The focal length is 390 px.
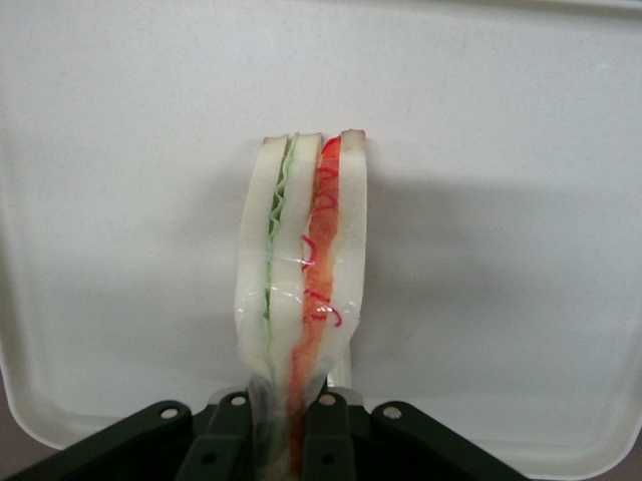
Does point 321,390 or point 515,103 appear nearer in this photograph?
point 321,390

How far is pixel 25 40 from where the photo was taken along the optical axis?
17.4 cm

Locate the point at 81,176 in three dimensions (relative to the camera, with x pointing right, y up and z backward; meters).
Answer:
(-0.121, 0.035, -0.194)

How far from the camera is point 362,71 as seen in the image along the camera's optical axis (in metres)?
0.179

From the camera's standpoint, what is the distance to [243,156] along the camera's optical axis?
0.191m

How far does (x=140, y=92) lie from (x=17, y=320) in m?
0.148

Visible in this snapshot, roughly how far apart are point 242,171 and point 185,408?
0.381ft

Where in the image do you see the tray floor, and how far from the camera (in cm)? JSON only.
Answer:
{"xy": [502, 261], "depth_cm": 21.0}

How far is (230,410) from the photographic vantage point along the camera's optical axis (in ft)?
0.370

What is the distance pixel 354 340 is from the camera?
0.225 meters

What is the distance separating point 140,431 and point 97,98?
15.4 centimetres

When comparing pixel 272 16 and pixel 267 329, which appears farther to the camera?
pixel 272 16

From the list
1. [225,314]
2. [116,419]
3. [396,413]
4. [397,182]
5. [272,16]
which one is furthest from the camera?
[116,419]

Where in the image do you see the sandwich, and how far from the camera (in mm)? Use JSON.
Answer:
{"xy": [303, 282], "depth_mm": 133}

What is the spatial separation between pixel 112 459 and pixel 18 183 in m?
0.167

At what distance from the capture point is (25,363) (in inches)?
8.89

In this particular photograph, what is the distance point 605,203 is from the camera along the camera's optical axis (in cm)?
19.9

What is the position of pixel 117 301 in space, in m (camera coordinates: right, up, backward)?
(-0.115, -0.031, -0.216)

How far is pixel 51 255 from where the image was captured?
0.207 meters
